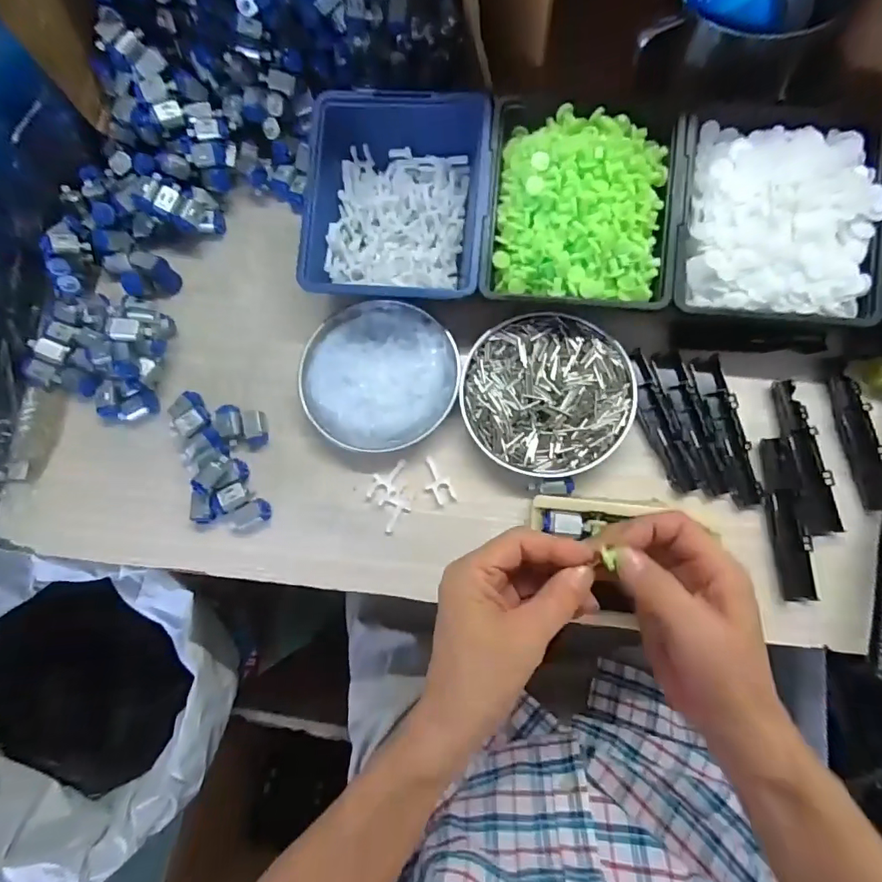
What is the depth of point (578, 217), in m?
0.363
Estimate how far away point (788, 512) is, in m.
0.372
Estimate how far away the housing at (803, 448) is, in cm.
38.5
